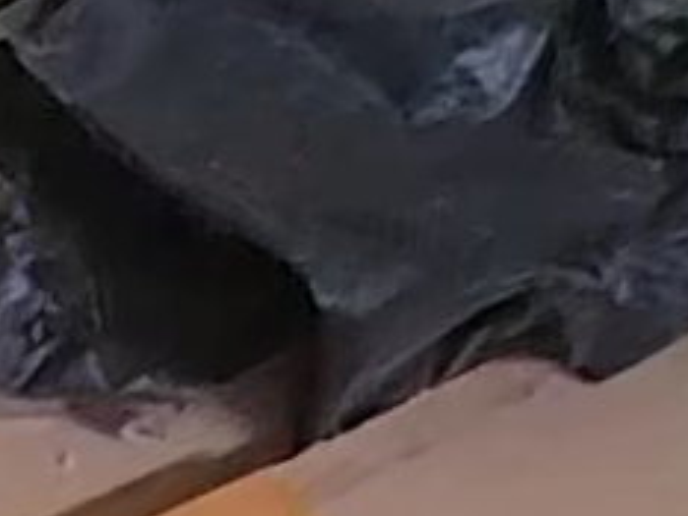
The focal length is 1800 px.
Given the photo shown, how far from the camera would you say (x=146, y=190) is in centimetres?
41.7

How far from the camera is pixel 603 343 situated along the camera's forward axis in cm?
46.2

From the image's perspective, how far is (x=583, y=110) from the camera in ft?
1.59

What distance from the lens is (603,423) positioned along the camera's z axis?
0.46 m

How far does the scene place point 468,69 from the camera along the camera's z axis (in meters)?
0.49

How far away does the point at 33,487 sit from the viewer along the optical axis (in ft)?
1.51

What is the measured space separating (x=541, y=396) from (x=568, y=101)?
0.08m

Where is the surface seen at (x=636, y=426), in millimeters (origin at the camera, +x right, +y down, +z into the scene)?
(73, 42, 458)

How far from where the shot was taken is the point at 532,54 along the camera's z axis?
0.49 m

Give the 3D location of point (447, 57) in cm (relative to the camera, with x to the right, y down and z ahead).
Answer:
(2.7, -5.3, 48.6)

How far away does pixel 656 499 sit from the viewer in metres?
0.45

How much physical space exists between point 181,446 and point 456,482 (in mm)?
70

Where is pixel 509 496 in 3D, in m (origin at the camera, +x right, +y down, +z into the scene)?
(0.041, 0.059, 0.448)

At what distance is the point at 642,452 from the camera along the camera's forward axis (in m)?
0.45
